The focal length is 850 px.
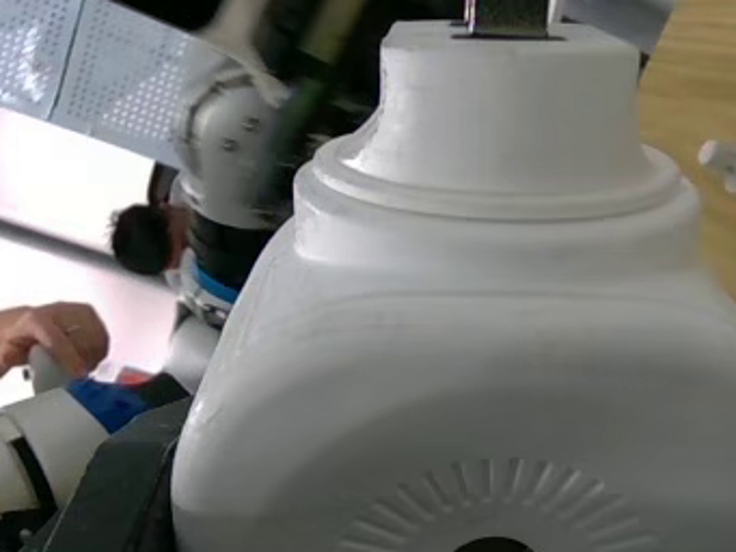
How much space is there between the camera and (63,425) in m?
0.353

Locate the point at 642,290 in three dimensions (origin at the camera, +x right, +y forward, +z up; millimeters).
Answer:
(22, 67, -1)

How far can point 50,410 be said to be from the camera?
1.174 feet

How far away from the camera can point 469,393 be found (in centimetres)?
6.4

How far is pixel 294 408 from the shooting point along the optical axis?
0.065 meters

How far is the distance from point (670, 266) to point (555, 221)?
0.011 meters

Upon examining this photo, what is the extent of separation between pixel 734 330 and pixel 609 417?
0.012 metres

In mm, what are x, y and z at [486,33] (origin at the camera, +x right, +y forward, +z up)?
(10, 74, 21)

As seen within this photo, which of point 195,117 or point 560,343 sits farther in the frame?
point 195,117

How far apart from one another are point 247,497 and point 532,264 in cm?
2.9

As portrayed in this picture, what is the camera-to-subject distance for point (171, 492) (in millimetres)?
71

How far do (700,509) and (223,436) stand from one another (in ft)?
0.126

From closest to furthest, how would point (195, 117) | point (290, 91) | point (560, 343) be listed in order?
point (560, 343) → point (290, 91) → point (195, 117)

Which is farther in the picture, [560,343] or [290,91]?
[290,91]

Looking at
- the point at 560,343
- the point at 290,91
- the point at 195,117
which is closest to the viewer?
the point at 560,343

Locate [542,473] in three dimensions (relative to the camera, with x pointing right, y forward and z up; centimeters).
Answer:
(1.4, 6.7, -1.6)

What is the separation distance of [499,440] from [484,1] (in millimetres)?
38

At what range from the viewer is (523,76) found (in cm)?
6.6

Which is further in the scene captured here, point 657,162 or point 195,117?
point 195,117

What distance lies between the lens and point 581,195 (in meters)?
0.067

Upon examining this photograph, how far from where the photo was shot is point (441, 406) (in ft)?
0.210

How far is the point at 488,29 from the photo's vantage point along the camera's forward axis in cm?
7.4
